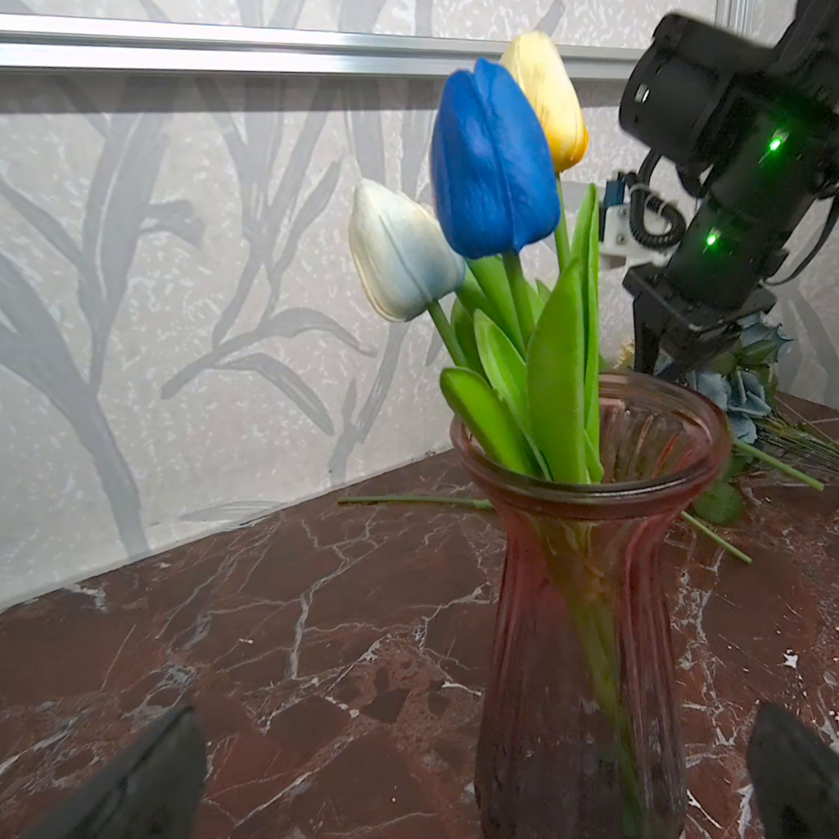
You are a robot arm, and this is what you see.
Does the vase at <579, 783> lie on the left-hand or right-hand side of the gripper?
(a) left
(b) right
(b) right
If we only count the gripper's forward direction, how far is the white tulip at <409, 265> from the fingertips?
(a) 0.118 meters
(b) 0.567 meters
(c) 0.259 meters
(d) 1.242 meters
(a) 0.118 meters
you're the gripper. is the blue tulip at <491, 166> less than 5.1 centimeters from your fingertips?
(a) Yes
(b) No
(b) No
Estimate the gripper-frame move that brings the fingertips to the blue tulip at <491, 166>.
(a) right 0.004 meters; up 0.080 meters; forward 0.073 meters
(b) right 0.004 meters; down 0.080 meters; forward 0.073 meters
(a) right 0.004 meters; up 0.080 meters; forward 0.073 meters
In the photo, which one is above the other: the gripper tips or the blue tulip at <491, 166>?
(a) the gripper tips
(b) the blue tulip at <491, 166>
(b) the blue tulip at <491, 166>
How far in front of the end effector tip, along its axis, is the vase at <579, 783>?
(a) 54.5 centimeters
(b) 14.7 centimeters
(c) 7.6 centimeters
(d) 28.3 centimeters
(c) 7.6 centimeters
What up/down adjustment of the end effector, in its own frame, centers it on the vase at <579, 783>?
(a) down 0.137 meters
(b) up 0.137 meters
(a) down 0.137 meters
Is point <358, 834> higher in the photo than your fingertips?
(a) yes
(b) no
(b) no
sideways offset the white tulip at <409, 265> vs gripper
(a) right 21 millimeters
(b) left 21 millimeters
(b) left 21 millimeters
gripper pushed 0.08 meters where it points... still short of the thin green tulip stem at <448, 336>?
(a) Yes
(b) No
(a) Yes
